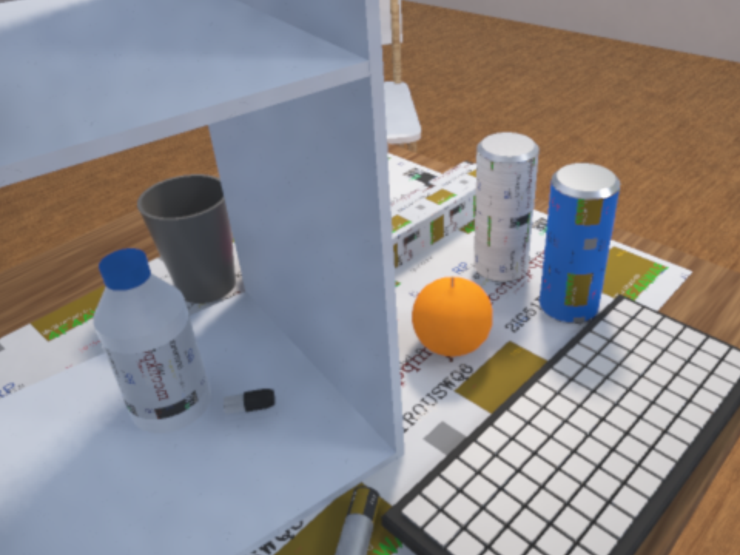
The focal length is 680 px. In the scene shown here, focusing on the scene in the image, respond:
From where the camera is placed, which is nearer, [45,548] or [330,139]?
[330,139]

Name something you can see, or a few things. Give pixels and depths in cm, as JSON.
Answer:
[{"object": "can", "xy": [504, 205], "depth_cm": 58.4}, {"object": "keyboard", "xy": [575, 467], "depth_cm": 45.0}, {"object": "bottle", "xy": [150, 344], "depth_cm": 46.5}]

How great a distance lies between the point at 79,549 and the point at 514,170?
418 millimetres

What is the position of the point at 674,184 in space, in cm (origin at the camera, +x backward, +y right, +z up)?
(-249.9, 115.3, 35.3)

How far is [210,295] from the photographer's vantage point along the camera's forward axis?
64.2cm

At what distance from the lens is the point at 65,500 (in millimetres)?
475

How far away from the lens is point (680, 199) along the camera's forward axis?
2.410 meters

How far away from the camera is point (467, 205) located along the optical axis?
712 mm

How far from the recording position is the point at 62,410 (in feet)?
1.774

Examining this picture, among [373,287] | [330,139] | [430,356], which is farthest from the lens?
[430,356]

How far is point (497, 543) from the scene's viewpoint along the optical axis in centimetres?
41.2

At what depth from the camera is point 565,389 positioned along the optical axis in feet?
1.660

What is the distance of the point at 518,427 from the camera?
48.1cm

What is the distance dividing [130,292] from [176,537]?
0.160m

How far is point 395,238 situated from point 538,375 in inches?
7.83

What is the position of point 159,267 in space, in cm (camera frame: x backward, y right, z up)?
(-69.8, -21.1, 1.0)
